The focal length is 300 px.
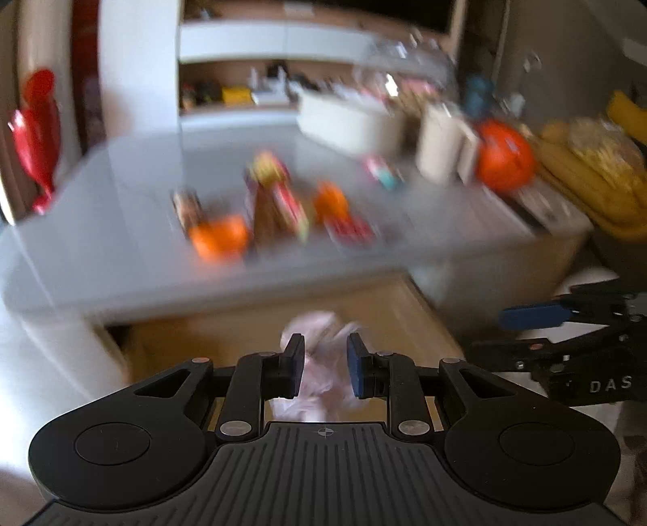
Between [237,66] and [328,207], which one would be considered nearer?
[328,207]

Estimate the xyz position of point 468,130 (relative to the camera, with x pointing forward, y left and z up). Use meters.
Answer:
(0.416, -0.233, 0.229)

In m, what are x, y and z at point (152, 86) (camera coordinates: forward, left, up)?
(1.129, 0.897, 0.944)

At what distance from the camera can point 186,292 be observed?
0.826 ft

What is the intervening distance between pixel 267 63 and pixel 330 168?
150.6cm

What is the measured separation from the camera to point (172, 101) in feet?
4.039

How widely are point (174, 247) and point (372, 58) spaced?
0.618 m

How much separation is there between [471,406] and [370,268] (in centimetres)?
25.3

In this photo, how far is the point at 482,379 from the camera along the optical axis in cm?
7.7

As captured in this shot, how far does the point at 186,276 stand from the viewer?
0.859 feet

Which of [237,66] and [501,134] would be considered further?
[237,66]

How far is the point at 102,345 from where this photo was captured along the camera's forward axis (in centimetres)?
24.3

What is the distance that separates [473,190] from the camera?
495 mm

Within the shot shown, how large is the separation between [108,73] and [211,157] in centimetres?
131.8

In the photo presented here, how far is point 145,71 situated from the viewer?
105.6cm

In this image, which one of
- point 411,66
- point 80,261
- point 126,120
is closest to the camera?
point 80,261

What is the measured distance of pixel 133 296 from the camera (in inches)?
9.24

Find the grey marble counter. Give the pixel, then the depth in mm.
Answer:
[121, 259], 264 mm
